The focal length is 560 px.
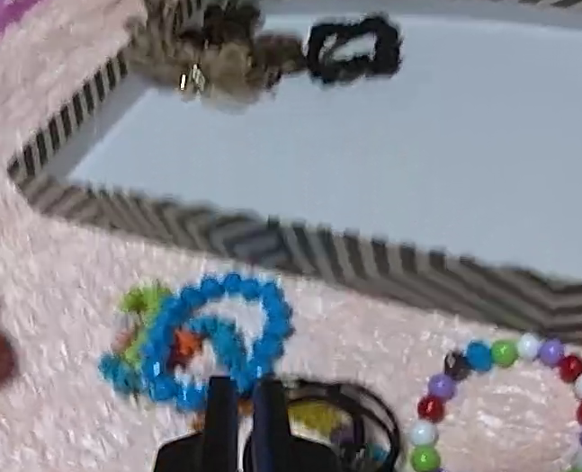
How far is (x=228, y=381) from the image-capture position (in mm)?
116

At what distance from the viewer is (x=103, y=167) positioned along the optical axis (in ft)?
1.05

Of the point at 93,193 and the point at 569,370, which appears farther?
the point at 93,193

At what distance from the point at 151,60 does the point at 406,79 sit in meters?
0.17

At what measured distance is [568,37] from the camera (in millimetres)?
293

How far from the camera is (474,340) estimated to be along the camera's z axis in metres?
0.19

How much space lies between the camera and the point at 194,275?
0.24 metres

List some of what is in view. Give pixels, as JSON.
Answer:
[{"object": "multicolored bracelet", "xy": [507, 421]}]

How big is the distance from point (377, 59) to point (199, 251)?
6.23 inches

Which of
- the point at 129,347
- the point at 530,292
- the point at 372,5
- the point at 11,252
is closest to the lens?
the point at 530,292

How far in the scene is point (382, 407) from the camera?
17.8cm

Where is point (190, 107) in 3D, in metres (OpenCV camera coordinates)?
(-0.063, -0.082, 0.339)

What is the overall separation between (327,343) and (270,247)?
1.71 inches

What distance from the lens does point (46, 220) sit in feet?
0.99

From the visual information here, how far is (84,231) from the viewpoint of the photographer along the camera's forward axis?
28.6cm

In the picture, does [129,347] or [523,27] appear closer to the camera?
[129,347]

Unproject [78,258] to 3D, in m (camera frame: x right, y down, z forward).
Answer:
(-0.111, 0.011, 0.273)

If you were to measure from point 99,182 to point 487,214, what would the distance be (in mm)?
215
